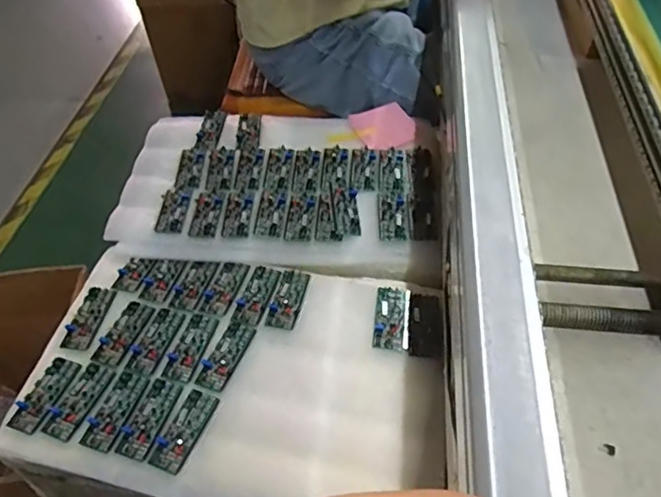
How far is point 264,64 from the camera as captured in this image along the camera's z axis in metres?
1.012

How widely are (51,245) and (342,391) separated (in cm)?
140.6

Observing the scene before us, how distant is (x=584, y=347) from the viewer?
0.480 meters

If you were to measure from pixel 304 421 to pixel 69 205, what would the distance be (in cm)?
144.2

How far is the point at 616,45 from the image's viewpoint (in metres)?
0.624

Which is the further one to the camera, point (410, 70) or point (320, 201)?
point (410, 70)

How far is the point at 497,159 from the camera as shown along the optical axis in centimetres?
46.9

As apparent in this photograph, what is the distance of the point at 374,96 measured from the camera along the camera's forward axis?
0.924 metres

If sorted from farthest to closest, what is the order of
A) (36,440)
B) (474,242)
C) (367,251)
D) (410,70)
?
(410,70) > (367,251) > (36,440) > (474,242)

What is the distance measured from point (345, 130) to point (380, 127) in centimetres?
5.3

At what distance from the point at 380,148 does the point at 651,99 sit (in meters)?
0.363

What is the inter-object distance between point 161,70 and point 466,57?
4.896 ft

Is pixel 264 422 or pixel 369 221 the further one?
pixel 369 221

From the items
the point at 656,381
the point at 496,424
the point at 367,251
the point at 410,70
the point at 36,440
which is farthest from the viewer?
the point at 410,70

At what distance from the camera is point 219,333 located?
0.633m

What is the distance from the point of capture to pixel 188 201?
75.5 cm

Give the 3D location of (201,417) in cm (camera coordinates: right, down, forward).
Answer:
(-13.1, 17.2, 56.7)

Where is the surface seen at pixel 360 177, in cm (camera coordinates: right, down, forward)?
(4.2, -9.8, 77.5)

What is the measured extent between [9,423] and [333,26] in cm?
74.1

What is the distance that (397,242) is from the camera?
69.5cm

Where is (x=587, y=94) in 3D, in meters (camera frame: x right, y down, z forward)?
(0.333, -0.199, 0.722)

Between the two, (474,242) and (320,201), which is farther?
(320,201)

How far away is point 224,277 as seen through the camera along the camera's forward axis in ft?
2.261
